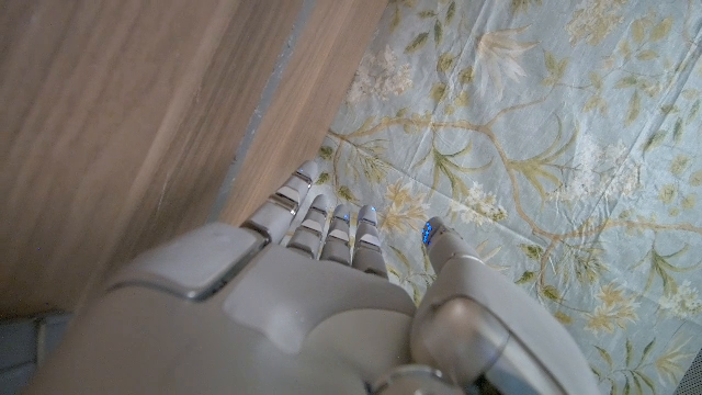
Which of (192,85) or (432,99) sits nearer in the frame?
(192,85)

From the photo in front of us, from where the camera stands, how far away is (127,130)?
0.121 meters

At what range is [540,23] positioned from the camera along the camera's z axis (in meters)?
0.415

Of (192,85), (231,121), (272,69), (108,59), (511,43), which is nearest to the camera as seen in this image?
(108,59)

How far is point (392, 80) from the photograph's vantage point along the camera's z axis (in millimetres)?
462

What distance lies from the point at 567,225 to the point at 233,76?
56.0 centimetres

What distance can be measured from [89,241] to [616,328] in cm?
75.4

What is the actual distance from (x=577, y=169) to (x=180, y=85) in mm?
571

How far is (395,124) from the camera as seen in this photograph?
46.5cm

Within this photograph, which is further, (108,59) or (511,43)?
(511,43)

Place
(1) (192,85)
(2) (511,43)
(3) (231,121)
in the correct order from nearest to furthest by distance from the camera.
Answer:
(1) (192,85) < (3) (231,121) < (2) (511,43)

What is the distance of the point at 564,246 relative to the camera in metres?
0.452

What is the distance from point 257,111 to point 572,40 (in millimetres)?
521

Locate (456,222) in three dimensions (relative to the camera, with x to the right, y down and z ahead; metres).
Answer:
(0.195, 0.029, 0.469)

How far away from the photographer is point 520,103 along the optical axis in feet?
1.410

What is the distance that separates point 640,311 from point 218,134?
0.740m

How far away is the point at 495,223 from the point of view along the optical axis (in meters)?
0.461

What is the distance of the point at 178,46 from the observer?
0.127 metres

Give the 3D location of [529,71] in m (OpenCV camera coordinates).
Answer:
(0.301, -0.215, 0.423)

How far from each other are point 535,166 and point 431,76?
24.0cm

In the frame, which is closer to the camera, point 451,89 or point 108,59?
point 108,59

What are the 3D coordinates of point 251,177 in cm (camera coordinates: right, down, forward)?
(-11.3, -2.9, 26.5)

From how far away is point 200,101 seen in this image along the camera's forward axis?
15.5 centimetres
